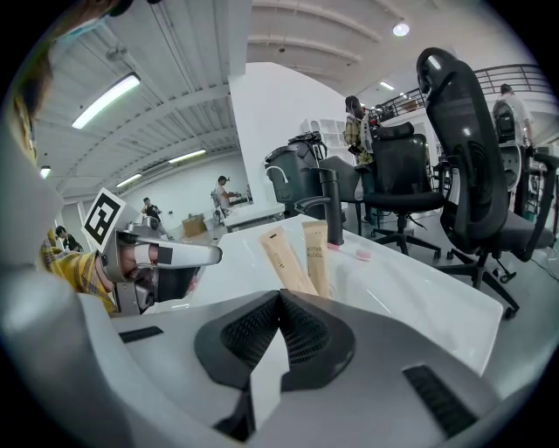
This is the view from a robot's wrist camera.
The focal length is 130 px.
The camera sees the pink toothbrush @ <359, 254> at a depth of 24.7cm.
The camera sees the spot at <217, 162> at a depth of 405.8cm.
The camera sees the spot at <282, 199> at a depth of 145.6cm.
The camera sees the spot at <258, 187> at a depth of 172.7cm.
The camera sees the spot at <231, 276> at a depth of 29.2cm.
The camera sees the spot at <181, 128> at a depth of 226.2cm.
